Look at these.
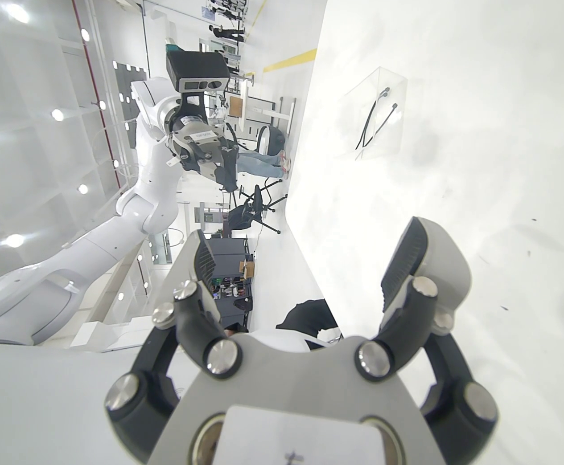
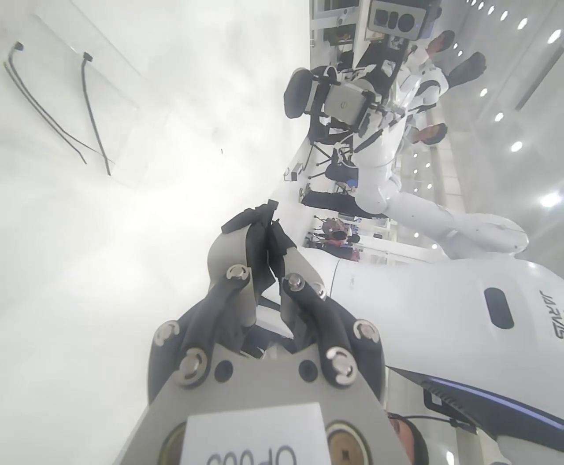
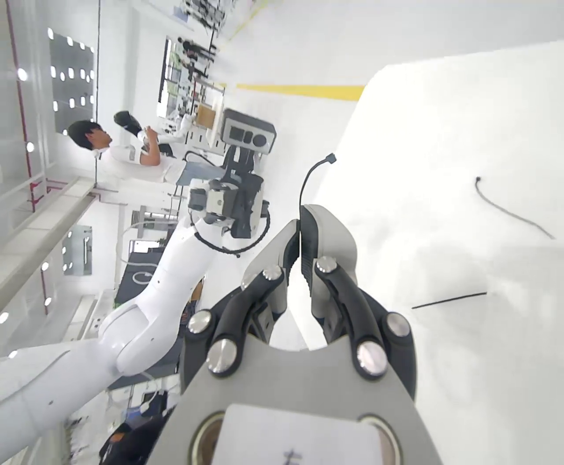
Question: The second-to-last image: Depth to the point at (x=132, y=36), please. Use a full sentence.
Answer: Along the camera's viewing axis, the point at (x=132, y=36) is 0.19 metres out.

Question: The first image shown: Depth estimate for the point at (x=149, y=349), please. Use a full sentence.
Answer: The range from the camera to the point at (x=149, y=349) is 0.08 metres.

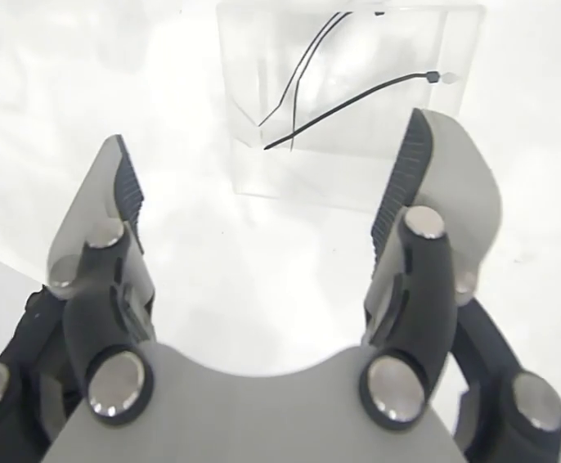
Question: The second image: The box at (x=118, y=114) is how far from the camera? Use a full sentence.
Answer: The camera sees the box at (x=118, y=114) at a depth of 0.20 metres.

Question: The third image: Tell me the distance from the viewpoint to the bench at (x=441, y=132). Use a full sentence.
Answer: The z-distance from the camera to the bench at (x=441, y=132) is 0.29 metres.

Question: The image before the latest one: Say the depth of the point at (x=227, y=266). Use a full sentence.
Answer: Looking through the camera, the point at (x=227, y=266) is about 3.09 metres away.

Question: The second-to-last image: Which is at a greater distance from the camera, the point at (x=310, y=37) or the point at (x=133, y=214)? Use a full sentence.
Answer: Of the point at (x=310, y=37) and the point at (x=133, y=214), the more distant from the viewpoint is the point at (x=133, y=214).

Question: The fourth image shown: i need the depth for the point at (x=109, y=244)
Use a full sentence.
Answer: The estimated depth of the point at (x=109, y=244) from the camera is 0.09 metres.

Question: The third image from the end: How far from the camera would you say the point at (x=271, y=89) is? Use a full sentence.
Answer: The distance from the camera to the point at (x=271, y=89) is 0.45 metres.

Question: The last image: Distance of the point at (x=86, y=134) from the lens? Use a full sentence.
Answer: The depth at the point at (x=86, y=134) is 0.23 metres.

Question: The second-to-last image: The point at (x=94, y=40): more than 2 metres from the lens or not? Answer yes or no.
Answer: yes

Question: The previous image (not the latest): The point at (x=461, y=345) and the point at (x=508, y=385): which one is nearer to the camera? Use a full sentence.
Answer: Between the point at (x=461, y=345) and the point at (x=508, y=385), the lens is nearest to the point at (x=508, y=385).

